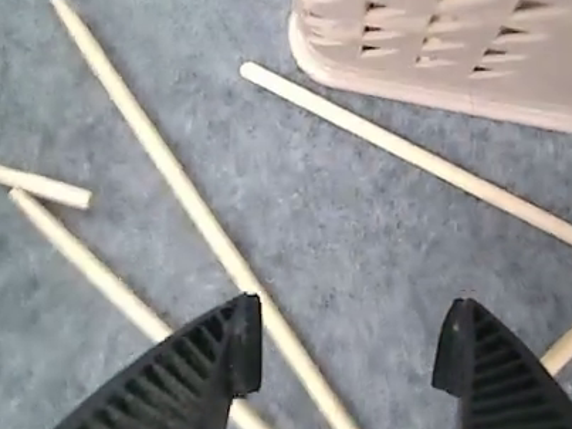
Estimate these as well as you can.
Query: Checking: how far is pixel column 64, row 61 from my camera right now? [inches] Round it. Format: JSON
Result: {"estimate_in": 9}
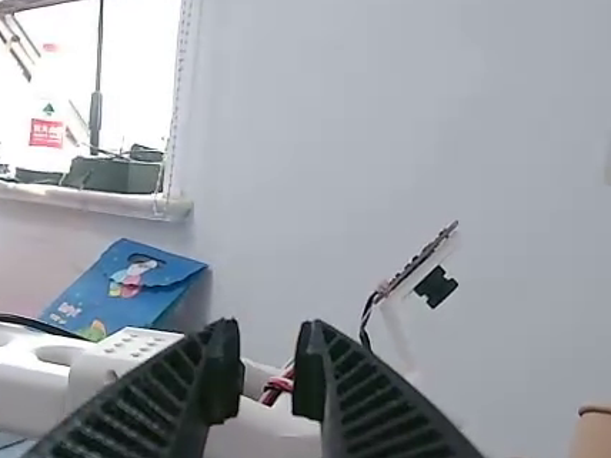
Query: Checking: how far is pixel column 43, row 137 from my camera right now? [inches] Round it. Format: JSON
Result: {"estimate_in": 59}
